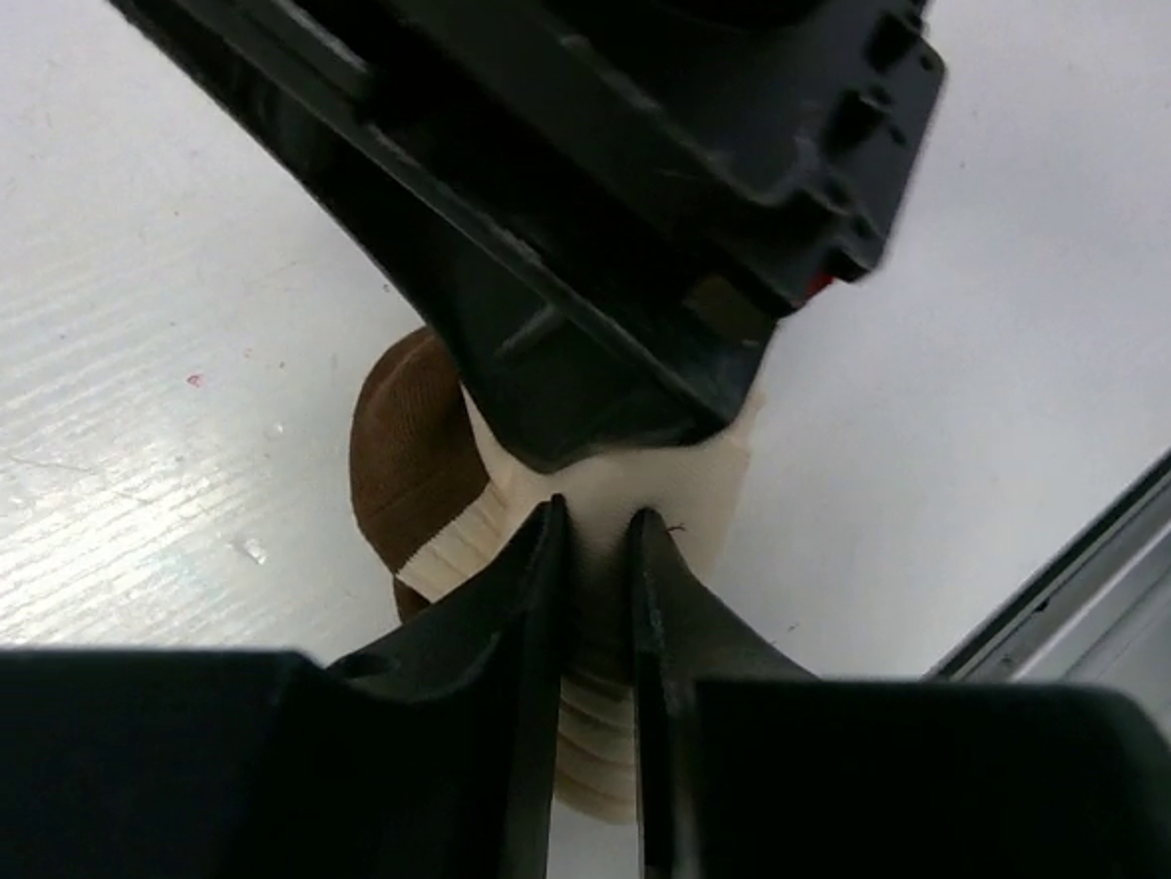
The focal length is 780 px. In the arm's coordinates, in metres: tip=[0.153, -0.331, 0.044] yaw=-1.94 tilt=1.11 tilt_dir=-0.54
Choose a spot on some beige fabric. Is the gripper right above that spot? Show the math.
Beige fabric: at (690, 486)
Going straight down, the gripper lands at: (602, 525)
Gap right in the picture ≈ 0.014 m
Gap up in the picture ≈ 0.008 m
Picture right, in the arm's axes = (cos(yaw), sin(yaw)) = (cos(-1.94), sin(-1.94)) = (-0.361, -0.933)
Picture up, in the arm's axes = (-sin(yaw), cos(yaw)) = (0.933, -0.361)
Move = gap right · picture right + gap up · picture up = 0.014 · (-0.361, -0.933) + 0.008 · (0.933, -0.361) = (0.002, -0.016) m
Target = tip + move = (0.153, -0.331) + (0.002, -0.016) = (0.155, -0.347) m
Length of the move = √(0.002² + (-0.016)²) = 0.016 m
Lined up (within 0.02 m)? 0.016 < 0.02, so yes
